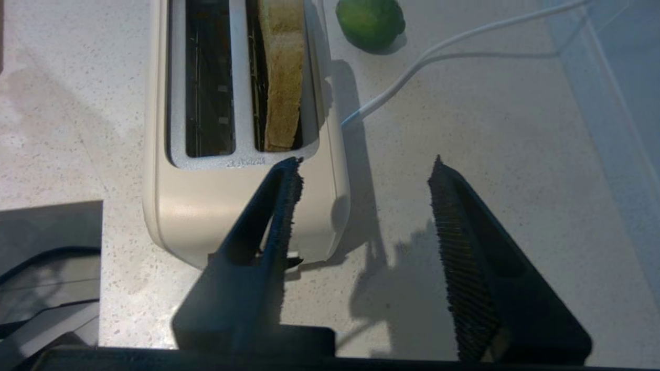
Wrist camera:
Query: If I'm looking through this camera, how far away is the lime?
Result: Approx. 396mm.
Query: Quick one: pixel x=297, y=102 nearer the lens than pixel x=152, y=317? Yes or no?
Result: Yes.
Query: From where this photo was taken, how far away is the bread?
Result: Approx. 166mm.
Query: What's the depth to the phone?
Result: No phone in view.
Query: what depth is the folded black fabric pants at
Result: Not in view.
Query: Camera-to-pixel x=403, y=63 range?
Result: Approx. 448mm.
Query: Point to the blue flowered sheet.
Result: No blue flowered sheet in view.
